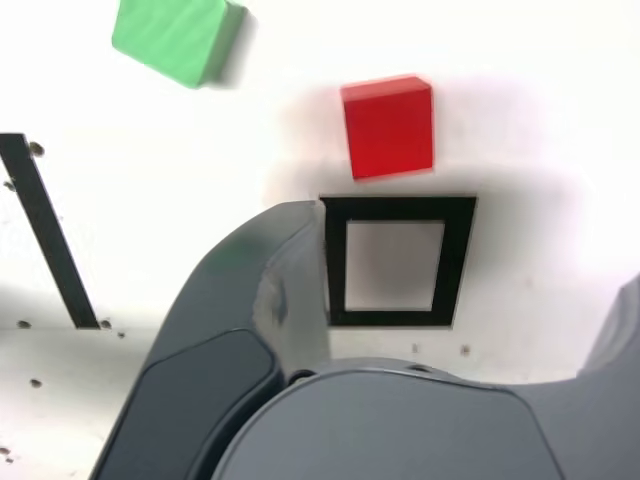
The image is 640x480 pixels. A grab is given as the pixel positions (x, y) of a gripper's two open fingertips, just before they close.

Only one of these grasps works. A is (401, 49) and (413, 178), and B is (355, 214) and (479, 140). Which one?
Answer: A

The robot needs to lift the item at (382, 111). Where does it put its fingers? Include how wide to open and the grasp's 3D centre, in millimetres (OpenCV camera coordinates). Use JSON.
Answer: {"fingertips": [[324, 132], [442, 114]], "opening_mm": 63, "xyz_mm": [36, -63, 209]}

